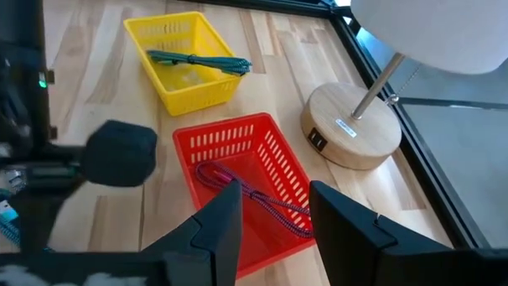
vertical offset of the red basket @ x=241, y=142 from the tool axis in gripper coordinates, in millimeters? down by 50
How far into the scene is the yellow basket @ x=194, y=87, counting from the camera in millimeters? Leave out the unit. 323
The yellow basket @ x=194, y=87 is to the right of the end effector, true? Nope.
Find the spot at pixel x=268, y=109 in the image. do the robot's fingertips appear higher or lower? Lower.
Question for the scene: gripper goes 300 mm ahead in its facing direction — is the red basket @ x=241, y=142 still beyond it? Nope.
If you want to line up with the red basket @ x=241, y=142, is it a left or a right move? left
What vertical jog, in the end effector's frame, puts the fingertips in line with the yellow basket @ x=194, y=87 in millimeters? up by 11
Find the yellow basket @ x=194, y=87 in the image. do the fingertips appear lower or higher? Lower.
